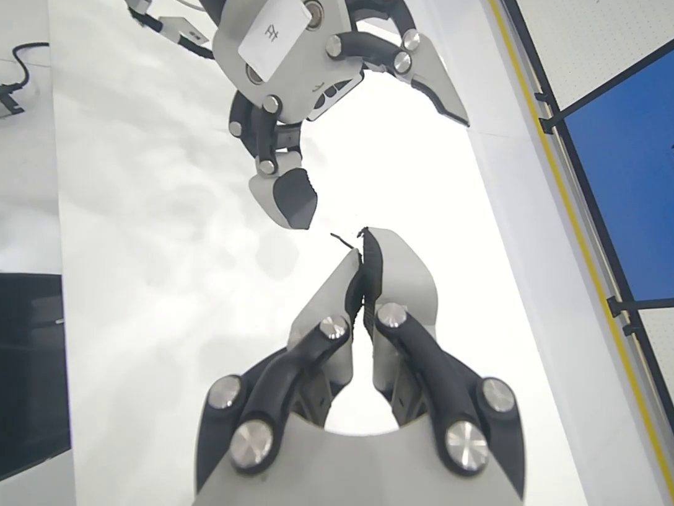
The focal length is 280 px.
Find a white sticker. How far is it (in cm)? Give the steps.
Pixel: (282, 18)
Edges: (255, 19), (294, 43)
Apparent size = √((294 - 255)² + (43 - 19)²) = 46 px
True size ≈ 2.1 cm
Depth = focal length × true size / apparent size = 280 × 2.1 / 46 = 12.8 cm
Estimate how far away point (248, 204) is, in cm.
30.8
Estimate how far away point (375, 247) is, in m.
0.12
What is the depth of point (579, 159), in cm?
199.5
